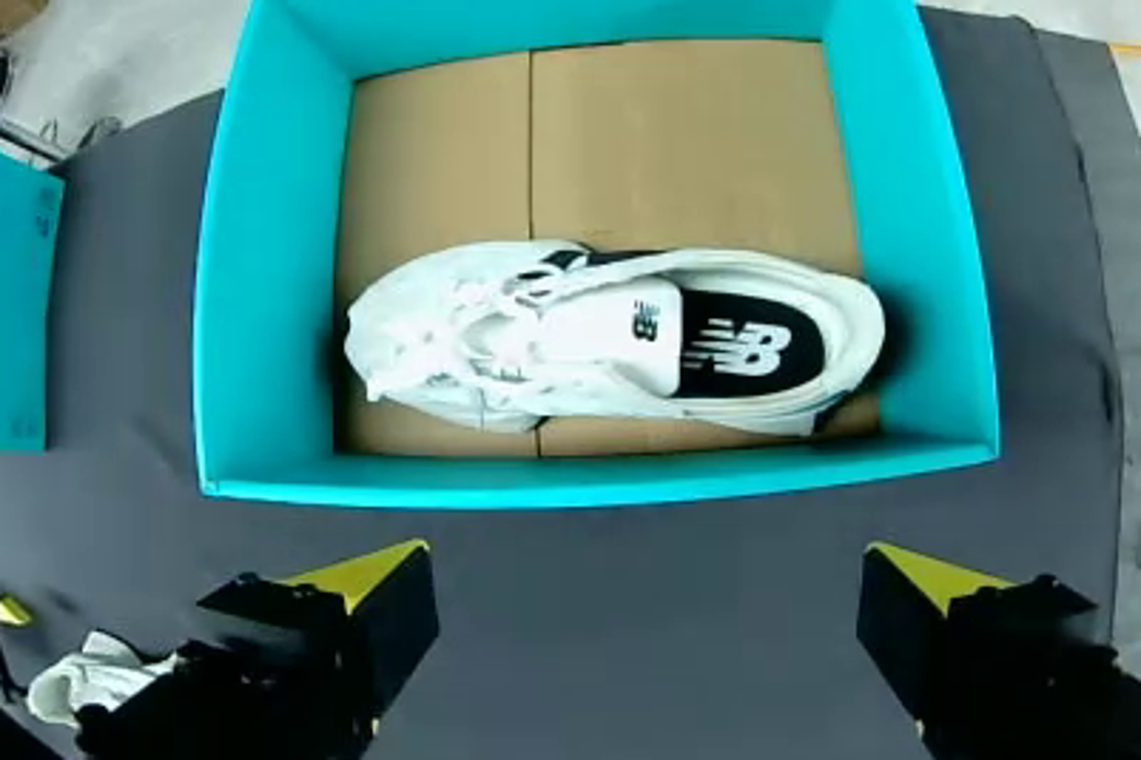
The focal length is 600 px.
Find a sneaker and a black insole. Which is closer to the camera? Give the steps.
Sneaker: at (482, 334), depth ≈ 28.2 cm
Black insole: at (749, 345), depth ≈ 31.3 cm
Comparison: 28.2 < 31.3
Closer: sneaker
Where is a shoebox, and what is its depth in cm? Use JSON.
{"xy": [621, 75], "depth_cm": 38.4}
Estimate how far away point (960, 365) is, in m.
0.245
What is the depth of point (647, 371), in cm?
26.4
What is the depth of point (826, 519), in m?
0.352
